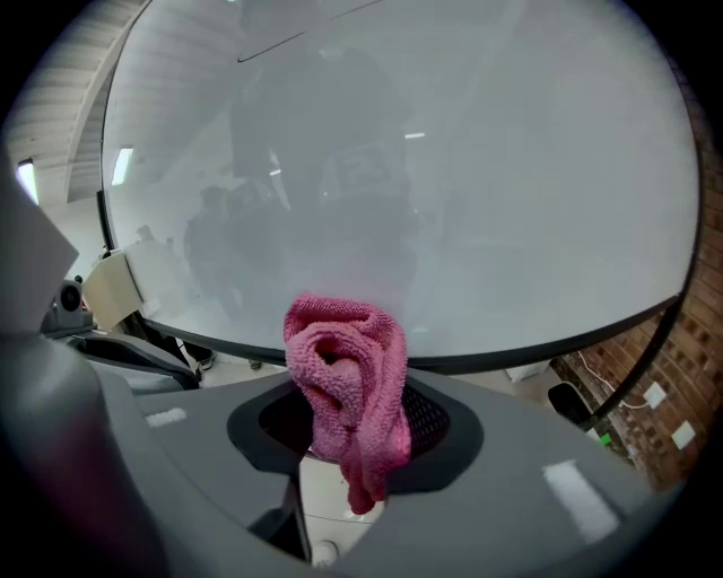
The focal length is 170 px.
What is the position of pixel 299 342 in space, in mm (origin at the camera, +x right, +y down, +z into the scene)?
(-28, 29, 76)

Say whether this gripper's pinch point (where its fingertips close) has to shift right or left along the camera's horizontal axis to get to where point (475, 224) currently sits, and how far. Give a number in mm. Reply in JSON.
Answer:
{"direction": "right", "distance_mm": 73}

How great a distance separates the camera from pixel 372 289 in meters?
0.108

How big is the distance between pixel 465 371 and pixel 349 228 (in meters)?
0.138

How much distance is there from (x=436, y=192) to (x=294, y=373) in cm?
11.9

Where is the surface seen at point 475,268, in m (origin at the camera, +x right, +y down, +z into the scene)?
(0.070, -0.009, 0.091)

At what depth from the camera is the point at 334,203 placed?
0.096 m

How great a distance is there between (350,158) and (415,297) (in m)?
0.092

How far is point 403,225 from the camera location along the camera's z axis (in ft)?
0.301

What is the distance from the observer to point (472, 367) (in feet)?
0.351

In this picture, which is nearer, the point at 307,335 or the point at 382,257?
the point at 307,335

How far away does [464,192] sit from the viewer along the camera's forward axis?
0.079 m

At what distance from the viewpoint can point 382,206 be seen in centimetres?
9.1

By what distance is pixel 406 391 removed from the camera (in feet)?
0.276

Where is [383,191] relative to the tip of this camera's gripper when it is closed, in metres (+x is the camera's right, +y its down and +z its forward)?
(0.021, -0.104, -0.019)

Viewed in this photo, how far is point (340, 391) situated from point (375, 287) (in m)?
0.063

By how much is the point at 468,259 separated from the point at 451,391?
7.3cm

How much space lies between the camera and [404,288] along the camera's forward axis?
0.340ft

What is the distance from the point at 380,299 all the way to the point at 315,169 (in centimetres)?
9.1

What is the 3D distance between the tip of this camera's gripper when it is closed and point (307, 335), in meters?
0.043

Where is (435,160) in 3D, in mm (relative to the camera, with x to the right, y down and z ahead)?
(42, -67, 76)

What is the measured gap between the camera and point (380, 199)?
9.0cm
